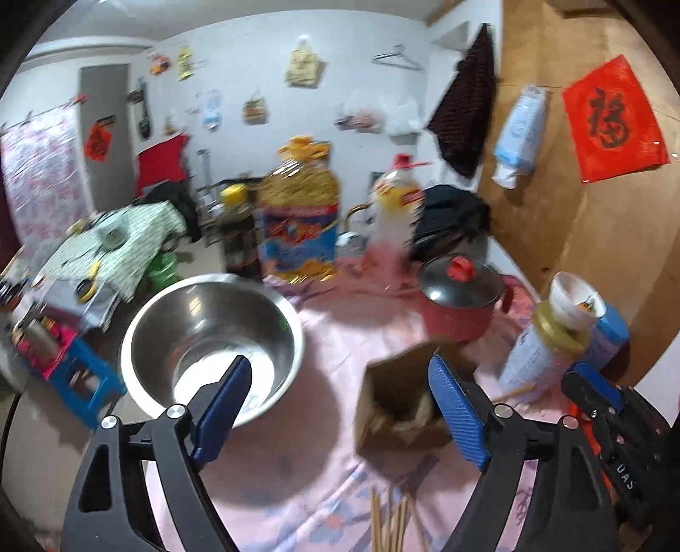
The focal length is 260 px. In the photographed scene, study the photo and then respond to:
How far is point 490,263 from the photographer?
0.990 meters

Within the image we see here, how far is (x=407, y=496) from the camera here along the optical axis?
10.80 inches

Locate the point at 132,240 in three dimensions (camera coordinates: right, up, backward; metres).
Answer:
(-1.249, 0.290, -1.176)

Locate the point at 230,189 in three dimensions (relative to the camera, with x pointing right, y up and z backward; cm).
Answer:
(-18.0, 16.1, -37.6)

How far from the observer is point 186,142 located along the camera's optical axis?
1.993 metres

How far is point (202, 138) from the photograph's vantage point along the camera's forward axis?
6.627 ft

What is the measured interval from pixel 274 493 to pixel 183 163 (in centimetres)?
280.6

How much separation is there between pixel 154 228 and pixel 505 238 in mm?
1953

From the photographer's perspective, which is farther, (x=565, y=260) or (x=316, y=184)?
(x=565, y=260)

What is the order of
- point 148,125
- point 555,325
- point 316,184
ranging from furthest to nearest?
point 148,125 → point 316,184 → point 555,325

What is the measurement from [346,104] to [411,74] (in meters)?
0.672

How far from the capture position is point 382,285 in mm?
570

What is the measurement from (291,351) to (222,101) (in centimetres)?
257.8

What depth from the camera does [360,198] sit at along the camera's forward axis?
2522 mm

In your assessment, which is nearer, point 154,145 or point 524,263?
point 524,263

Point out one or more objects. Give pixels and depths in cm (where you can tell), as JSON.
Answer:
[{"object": "steel bowl", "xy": [212, 339], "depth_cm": 43.4}, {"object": "oil bottles", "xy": [301, 212], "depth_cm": 46.1}, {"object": "chopsticks", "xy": [391, 527]}, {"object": "red pot", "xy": [460, 301], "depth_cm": 41.2}, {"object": "pink cloth", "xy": [322, 339], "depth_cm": 49.4}, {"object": "cardboard box", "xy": [404, 403], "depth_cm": 28.6}]

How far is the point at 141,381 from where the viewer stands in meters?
0.258

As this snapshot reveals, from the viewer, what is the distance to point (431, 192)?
1033 mm
